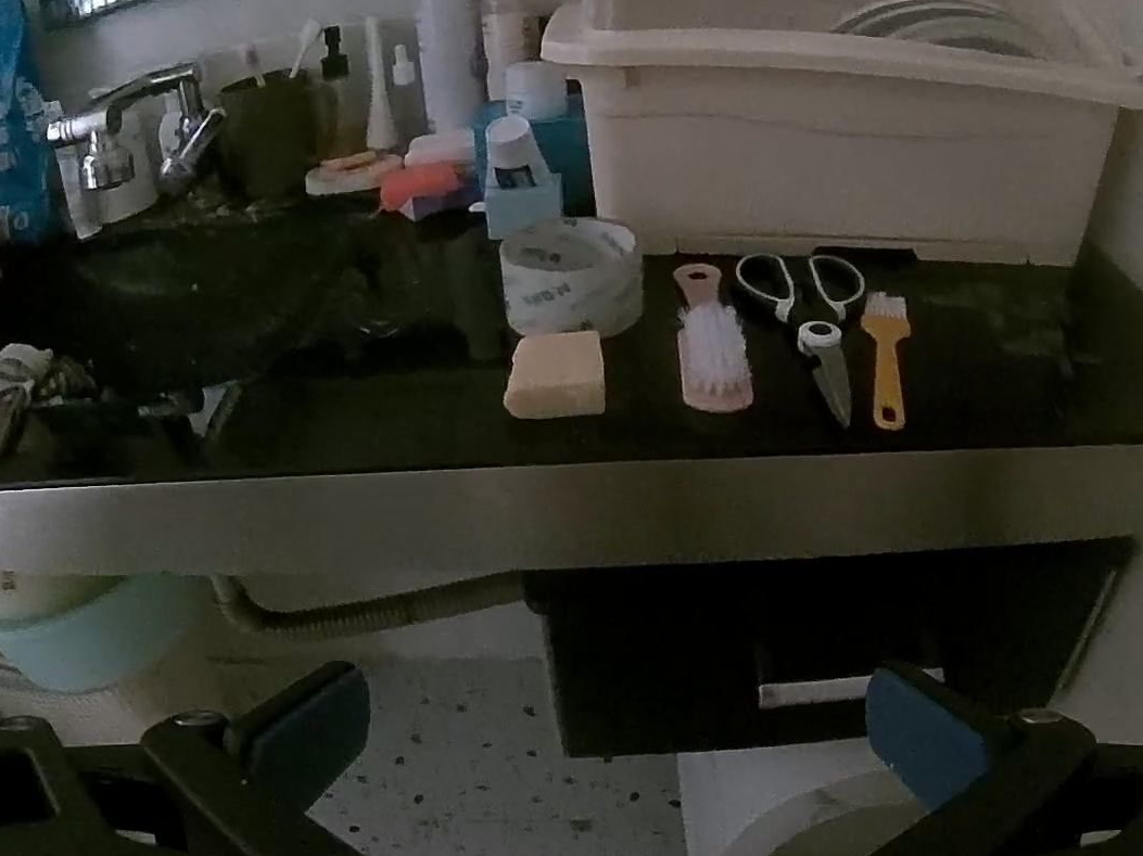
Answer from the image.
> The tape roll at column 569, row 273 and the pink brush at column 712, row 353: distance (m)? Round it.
0.09
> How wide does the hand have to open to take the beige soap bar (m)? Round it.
0.05
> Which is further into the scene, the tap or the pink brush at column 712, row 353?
tap
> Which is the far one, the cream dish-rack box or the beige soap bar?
cream dish-rack box
